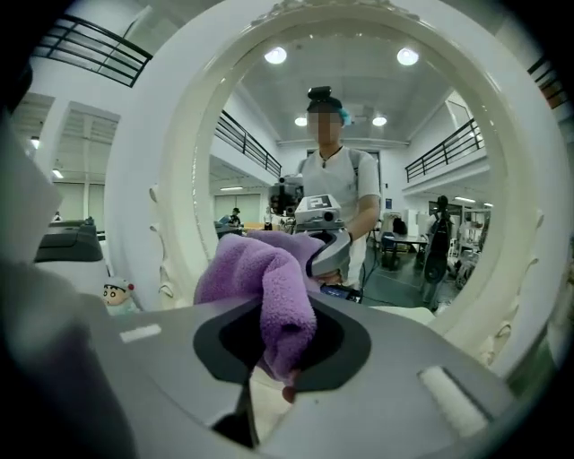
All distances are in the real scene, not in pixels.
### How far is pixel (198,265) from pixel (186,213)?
3.0 inches

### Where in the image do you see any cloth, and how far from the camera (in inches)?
(270,288), 3.3 inches

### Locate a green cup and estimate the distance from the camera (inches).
I don't see a green cup.

